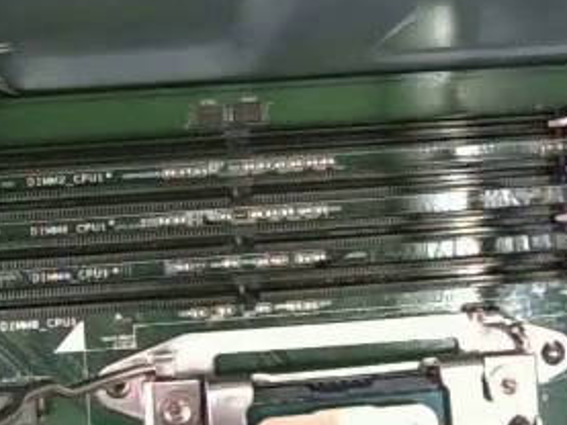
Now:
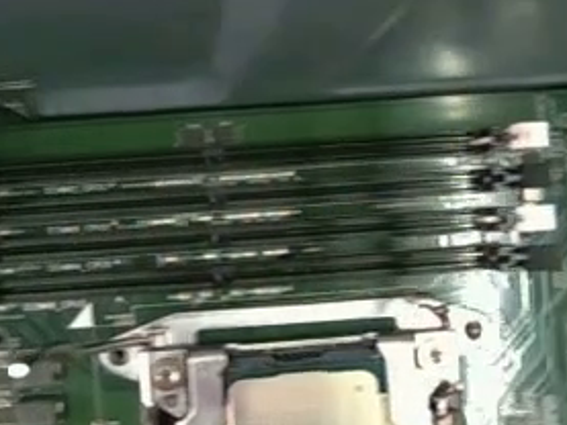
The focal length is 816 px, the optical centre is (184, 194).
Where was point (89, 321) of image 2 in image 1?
[80, 344]
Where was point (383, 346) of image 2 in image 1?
[445, 374]
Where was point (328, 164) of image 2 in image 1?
[376, 149]
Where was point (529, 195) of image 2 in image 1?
out of view
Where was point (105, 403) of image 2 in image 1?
out of view
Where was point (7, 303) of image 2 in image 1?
out of view
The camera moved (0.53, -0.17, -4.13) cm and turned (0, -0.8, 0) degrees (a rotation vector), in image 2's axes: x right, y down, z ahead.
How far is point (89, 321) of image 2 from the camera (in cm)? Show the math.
Match in image 1: (80, 344)
Lens distortion: small
Corrected for the turn = (80, 344) rotated by (0, 0.8, 0) degrees = (92, 344)
Parallax in y = 344 - 321 = 23 px
Pixels from centre = 344 - 194 = 150 px
Depth = (focal length * move down - pixels from centre * move ahead) / parallax = (816 * (-0.17) - 150 * (-4.13)) / 23 = (-138.72 - (-619.5)) / 23 = 480.78 / 23 = 20.9 cm
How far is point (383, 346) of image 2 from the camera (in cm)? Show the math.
Match in image 1: (445, 374)
Lens distortion: small
Corrected for the turn = (445, 374) rotated by (0, 0.8, 0) degrees = (458, 375)
Parallax in x = 458 - 383 = 75 px
Pixels from centre = 458 - 184 = 274 px
Depth = (focal length * move right - pixels from centre * move ahead) / parallax = (816 * 0.53 - 274 * (-4.13)) / 75 = (432.48 - (-1131.62)) / 75 = 1564.1 / 75 = 20.9 cm
